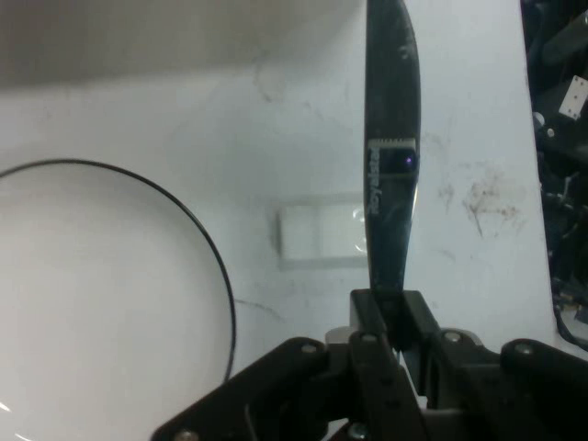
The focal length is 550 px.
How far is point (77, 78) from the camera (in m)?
0.32
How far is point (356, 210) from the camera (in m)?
0.30
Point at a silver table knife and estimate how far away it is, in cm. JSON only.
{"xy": [390, 184], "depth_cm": 17.3}
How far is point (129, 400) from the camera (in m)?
0.32
